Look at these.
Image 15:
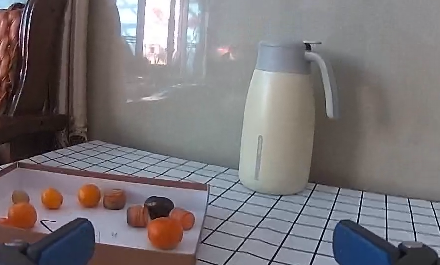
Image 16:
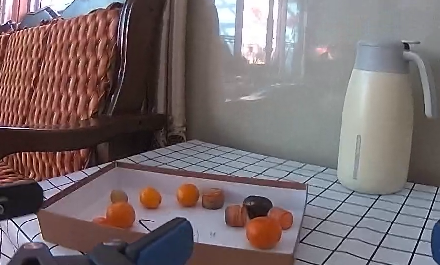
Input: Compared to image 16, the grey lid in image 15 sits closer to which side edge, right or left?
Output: left
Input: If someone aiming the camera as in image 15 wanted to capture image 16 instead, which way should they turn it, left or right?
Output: left
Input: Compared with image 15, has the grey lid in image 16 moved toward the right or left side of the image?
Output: right
